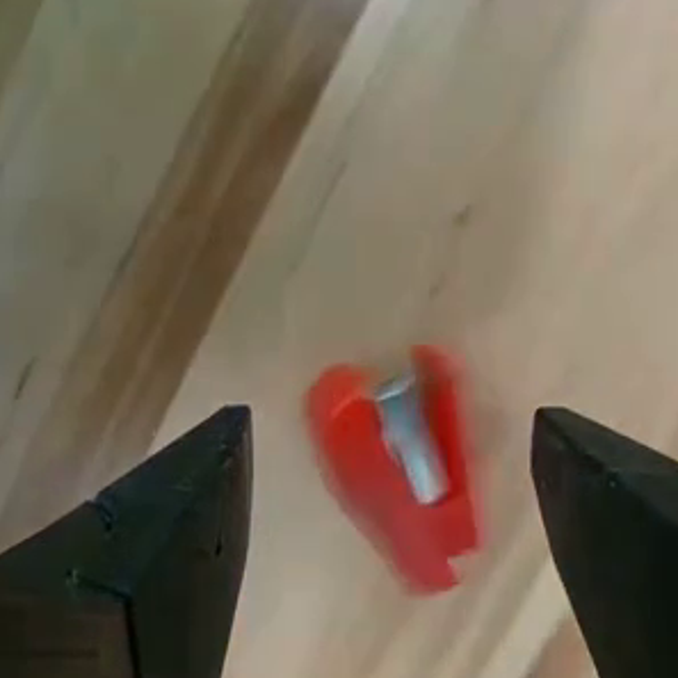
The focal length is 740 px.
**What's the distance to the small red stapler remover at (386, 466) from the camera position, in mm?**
120 millimeters or so.

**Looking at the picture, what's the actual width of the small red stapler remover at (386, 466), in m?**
Roughly 0.024 meters.

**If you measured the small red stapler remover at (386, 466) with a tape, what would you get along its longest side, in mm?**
around 36 millimeters

